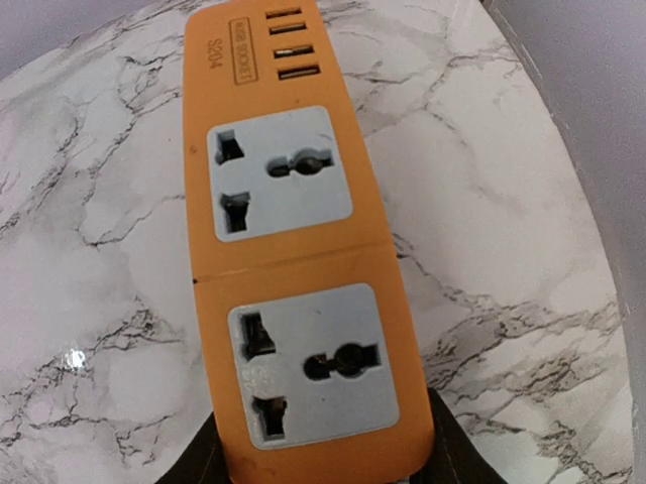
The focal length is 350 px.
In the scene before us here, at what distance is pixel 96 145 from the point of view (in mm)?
132

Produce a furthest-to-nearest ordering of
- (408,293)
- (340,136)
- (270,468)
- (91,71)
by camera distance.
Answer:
1. (91,71)
2. (408,293)
3. (340,136)
4. (270,468)

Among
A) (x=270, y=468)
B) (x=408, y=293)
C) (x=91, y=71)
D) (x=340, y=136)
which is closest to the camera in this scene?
(x=270, y=468)

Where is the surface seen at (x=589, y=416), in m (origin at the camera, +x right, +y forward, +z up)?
(0.106, 0.093, -0.068)

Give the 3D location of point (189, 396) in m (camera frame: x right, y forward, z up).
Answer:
(-0.042, 0.104, -0.053)

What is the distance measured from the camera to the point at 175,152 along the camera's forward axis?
12.8 cm

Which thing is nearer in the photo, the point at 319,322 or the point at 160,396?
the point at 319,322

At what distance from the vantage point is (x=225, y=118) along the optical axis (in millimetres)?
92

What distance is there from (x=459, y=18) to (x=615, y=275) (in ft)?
0.469

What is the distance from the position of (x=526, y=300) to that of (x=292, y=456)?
9.3cm

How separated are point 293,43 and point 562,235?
0.395ft

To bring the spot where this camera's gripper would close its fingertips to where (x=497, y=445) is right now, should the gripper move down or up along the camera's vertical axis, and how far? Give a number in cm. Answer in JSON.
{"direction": "down", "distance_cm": 1.9}

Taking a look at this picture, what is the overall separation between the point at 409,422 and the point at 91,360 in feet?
0.370

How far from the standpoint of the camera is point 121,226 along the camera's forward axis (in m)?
0.121

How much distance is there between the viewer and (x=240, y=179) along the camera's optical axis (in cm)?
8.6

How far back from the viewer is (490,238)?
113 millimetres

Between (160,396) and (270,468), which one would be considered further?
(160,396)

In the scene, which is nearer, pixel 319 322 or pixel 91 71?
pixel 319 322

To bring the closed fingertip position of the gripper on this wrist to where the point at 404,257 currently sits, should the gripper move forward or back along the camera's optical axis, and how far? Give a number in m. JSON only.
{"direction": "forward", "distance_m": 0.020}

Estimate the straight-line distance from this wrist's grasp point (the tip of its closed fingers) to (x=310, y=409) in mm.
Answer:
27

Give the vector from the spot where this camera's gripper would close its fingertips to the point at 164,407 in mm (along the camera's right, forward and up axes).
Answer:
(-53, 10, -6)

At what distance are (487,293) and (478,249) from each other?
0.052ft

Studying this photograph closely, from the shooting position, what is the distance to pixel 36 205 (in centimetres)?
12.7

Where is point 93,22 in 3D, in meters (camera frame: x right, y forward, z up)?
(-0.140, 0.160, 0.137)

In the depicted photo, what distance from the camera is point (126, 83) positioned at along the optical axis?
0.141m

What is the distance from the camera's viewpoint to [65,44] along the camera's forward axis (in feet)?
0.516

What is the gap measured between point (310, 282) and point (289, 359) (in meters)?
0.018
